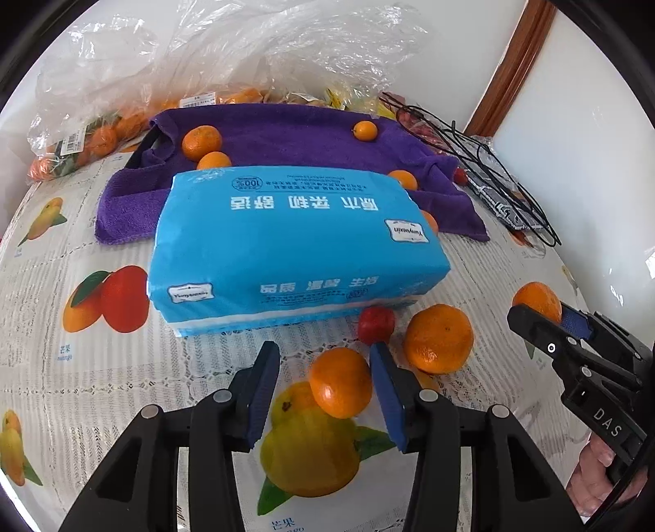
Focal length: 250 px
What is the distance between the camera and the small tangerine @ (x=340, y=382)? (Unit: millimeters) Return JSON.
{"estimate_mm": 106}

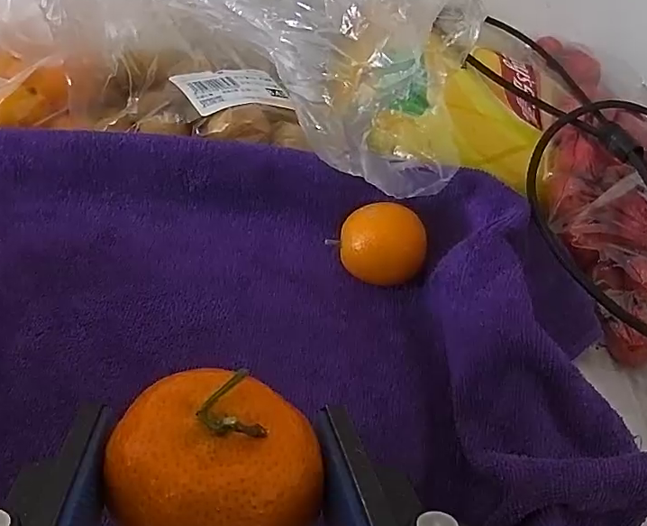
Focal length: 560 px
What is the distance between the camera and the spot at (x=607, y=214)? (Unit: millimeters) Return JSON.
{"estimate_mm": 222}

